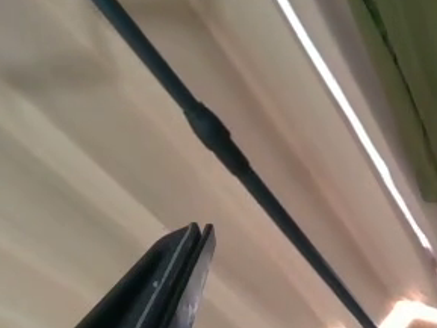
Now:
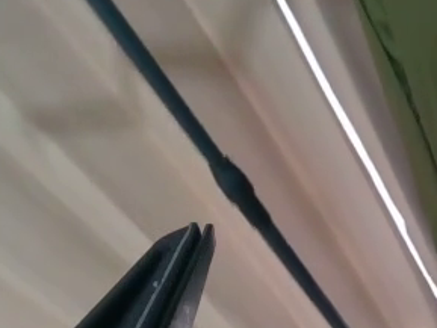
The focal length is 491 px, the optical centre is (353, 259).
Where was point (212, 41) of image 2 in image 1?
out of view
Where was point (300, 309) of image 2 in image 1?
[290, 262]
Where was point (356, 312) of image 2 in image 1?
[345, 263]
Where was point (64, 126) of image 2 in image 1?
[37, 83]
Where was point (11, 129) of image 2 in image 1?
out of view
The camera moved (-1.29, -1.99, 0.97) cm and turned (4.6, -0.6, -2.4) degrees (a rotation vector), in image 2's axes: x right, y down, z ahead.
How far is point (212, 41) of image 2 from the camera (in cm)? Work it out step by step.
In image 1: out of view, so can't triangulate
Estimated depth ≈ 61.5 cm
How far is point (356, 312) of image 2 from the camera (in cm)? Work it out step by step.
In image 1: (345, 263)
Lens distortion: small
Corrected for the turn = (345, 263) rotated by (-4.6, 0.6, 2.4) degrees = (349, 302)
Shift in y = 302 − 312 = -10 px
Pixels from centre = 302 − 259 = 43 px
Depth = (focal length × move down − pixels from centre × move ahead) / shift = (491 × (-1.99) − 43 × 0.97) / (-10) = (-977.09 − 41.71) / (-10) = -1018.8 / (-10) = 101.9 cm
